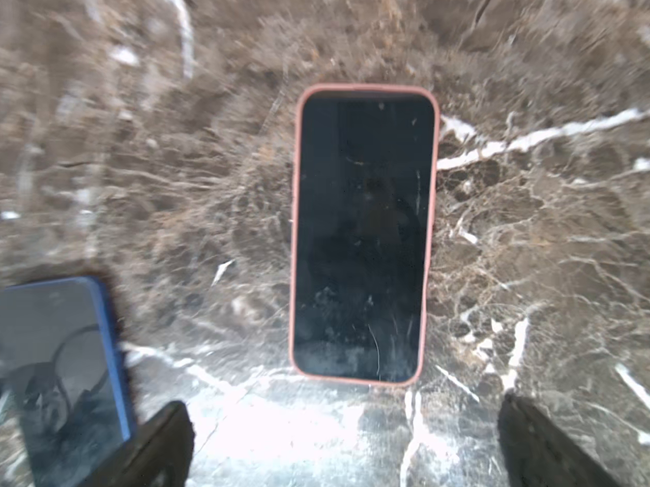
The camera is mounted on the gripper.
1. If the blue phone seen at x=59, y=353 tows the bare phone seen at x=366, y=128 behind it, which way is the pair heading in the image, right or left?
left
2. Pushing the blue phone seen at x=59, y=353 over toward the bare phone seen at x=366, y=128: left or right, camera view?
right
